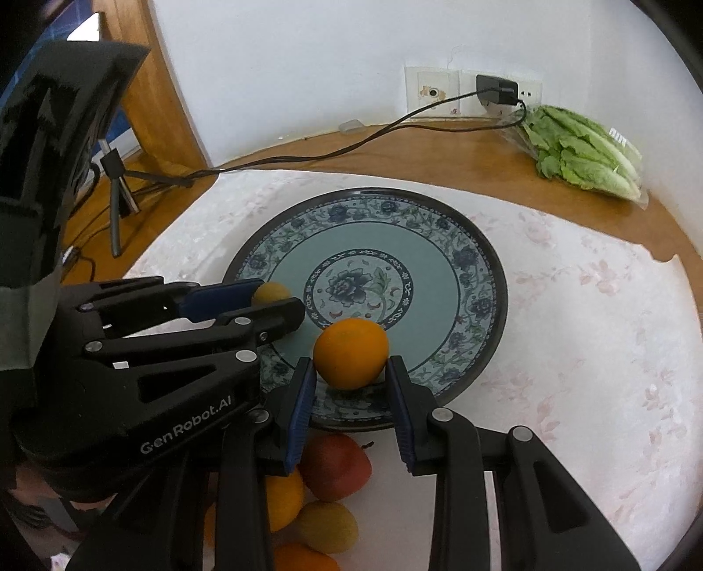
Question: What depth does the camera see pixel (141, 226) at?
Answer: 30.2 cm

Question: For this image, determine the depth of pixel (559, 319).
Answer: 13.6 cm

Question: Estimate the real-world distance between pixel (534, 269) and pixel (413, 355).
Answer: 11.2 cm

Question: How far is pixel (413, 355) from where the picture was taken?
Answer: 13.5 cm

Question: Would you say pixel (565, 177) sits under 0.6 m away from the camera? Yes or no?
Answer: yes

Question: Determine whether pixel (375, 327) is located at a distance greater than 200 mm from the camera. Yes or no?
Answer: no

